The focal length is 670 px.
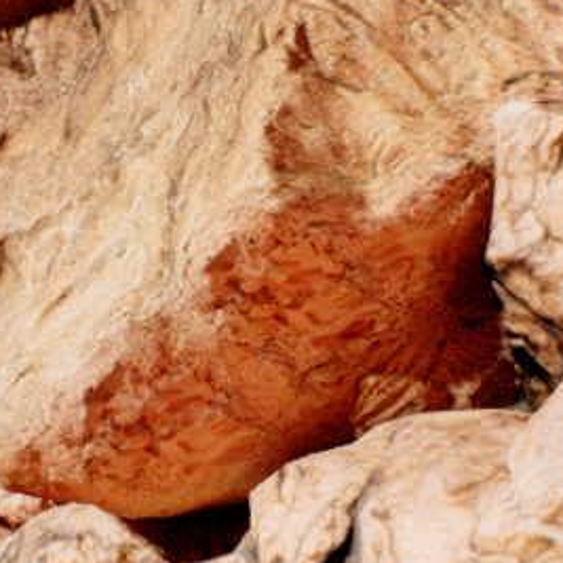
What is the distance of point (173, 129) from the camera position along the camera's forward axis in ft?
46.4

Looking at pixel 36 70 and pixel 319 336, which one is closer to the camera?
pixel 319 336

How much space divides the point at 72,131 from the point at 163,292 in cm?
589

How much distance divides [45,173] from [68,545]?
825cm

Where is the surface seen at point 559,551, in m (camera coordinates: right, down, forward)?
(2.88, 2.90, 8.05)

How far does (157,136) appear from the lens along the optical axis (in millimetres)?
14346

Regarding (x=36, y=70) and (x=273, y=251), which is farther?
(x=36, y=70)

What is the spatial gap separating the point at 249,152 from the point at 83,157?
4.58 metres

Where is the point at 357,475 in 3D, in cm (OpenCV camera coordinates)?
(112, 313, 1138)

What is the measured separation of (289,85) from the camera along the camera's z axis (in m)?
13.2

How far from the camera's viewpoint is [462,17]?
1594cm

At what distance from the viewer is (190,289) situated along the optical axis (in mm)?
11704

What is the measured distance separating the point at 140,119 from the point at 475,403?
9150 mm

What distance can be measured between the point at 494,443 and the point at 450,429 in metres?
0.98

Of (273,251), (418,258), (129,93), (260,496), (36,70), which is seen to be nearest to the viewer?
(273,251)

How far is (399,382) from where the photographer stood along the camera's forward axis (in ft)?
45.2

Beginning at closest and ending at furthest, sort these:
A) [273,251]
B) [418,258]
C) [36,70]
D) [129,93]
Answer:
[273,251] → [418,258] → [129,93] → [36,70]

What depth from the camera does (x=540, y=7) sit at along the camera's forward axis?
17.0 meters

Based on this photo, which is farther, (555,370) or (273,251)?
(555,370)

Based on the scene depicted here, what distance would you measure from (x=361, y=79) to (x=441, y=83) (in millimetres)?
1784

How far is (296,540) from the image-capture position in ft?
38.1

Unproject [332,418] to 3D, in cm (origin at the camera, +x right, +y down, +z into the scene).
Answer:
(87, 267, 1364)

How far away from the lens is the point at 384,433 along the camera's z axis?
41.9ft
